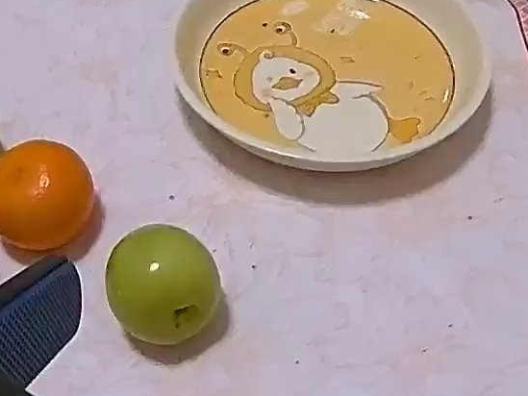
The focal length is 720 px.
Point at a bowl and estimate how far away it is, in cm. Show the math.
Location: (339, 59)
Opposite edges: (174, 58), (488, 58)
Apparent size = 488 - 174 = 314 px
Actual size: about 19.4 cm
Distance = focal length * actual size / apparent size = 720 * 19.4 / 314 = 44.5 cm
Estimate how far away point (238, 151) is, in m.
0.414
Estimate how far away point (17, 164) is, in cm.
34.3
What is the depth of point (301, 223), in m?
0.381
